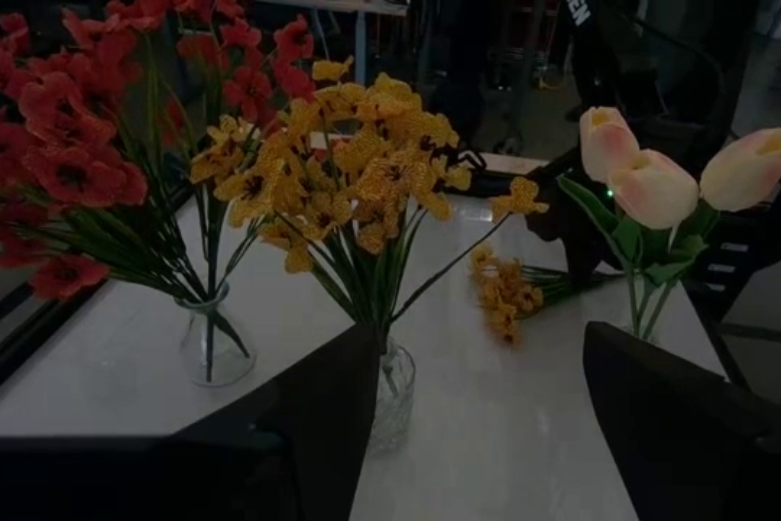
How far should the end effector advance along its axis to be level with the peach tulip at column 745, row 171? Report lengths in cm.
12.7 centimetres

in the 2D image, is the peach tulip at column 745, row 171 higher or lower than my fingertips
higher

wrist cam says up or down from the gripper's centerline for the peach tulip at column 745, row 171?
up

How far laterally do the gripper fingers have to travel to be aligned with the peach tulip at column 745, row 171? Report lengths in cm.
right 13.3 centimetres

